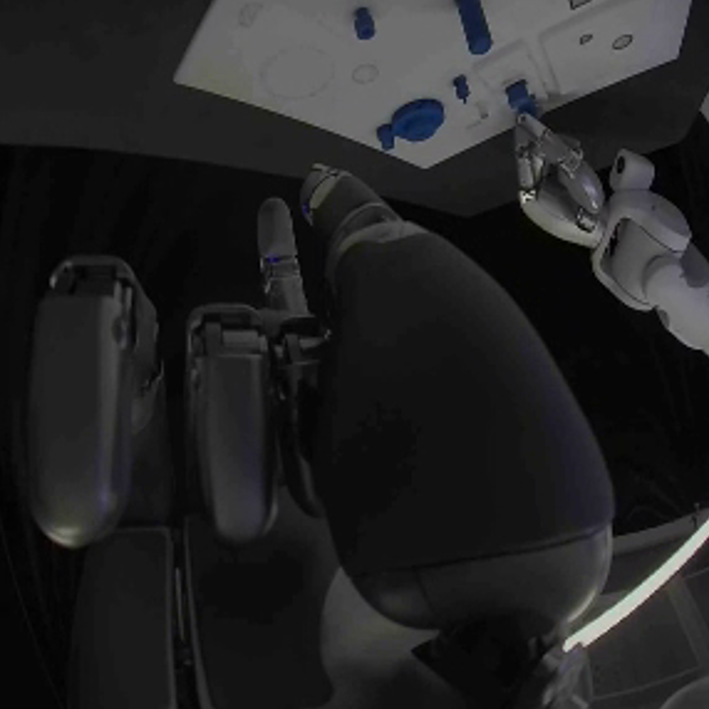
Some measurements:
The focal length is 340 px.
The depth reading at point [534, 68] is 246 mm.
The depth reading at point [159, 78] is 200 mm.
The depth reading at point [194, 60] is 189 mm.
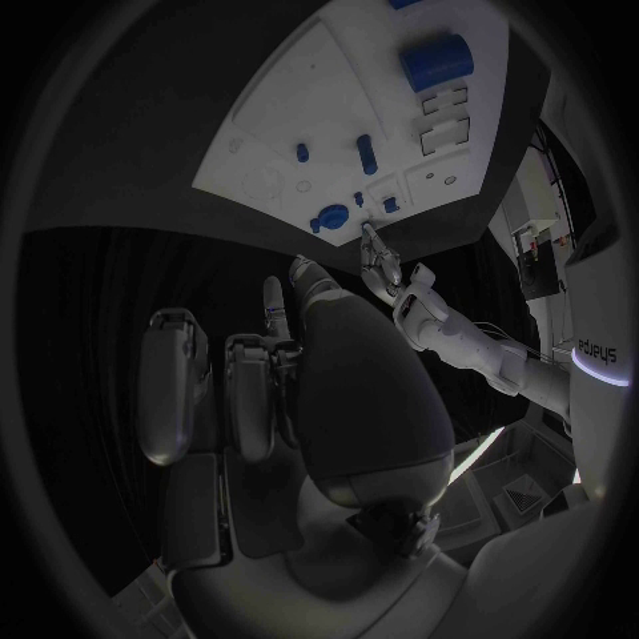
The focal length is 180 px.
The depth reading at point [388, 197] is 284 mm.
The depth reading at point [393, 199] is 286 mm.
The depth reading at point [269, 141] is 151 mm.
